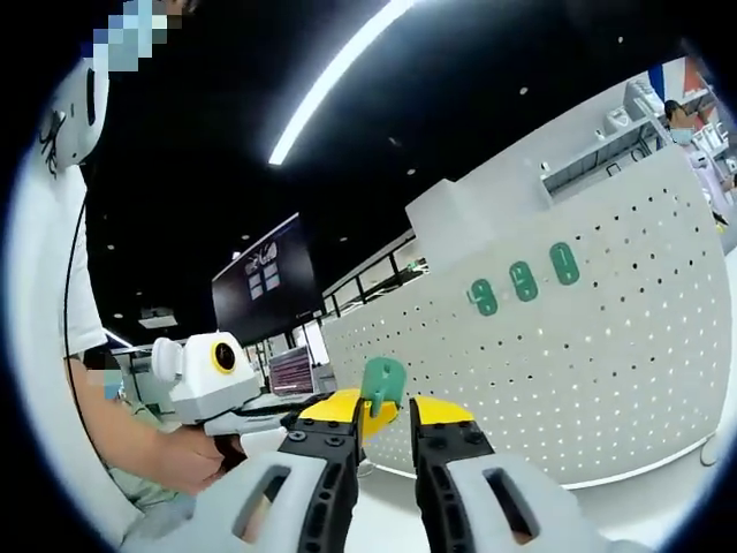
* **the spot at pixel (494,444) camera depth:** 0.263 meters
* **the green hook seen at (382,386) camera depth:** 0.133 meters
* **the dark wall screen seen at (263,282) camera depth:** 0.790 meters
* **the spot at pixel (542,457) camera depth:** 0.208 meters
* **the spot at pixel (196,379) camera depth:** 0.124 meters
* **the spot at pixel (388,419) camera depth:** 0.127 meters
